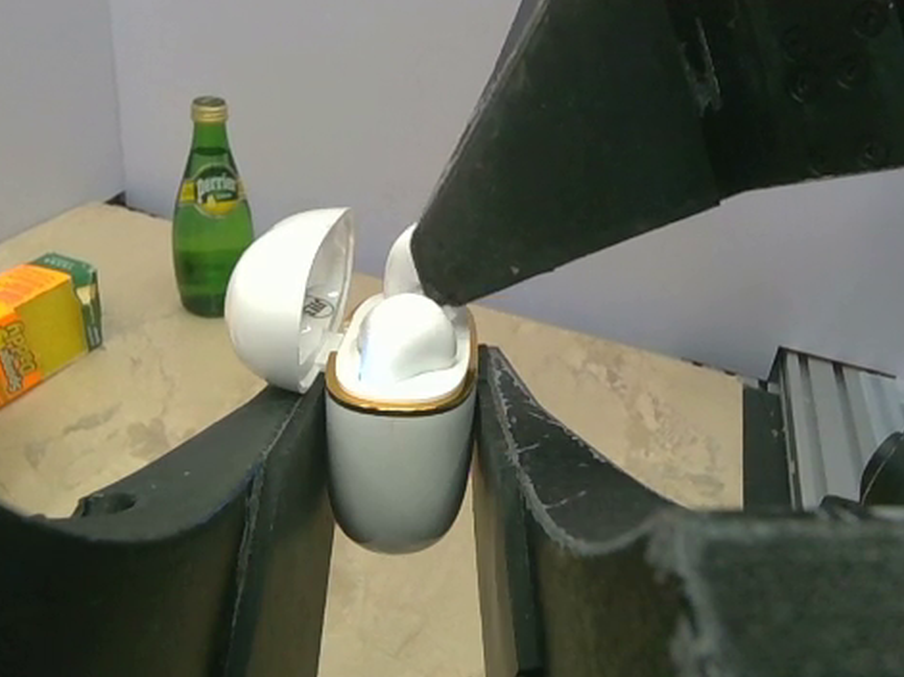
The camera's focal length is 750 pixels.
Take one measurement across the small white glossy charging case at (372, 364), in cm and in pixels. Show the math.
Actual size ≈ 5.0 cm
Endpoints: (286, 221), (458, 507)
Size in pixels = √((458 − 286)² + (507 − 221)²) = 334 px
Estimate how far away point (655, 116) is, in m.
0.142
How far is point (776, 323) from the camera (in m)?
0.674
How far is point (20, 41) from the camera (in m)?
0.692
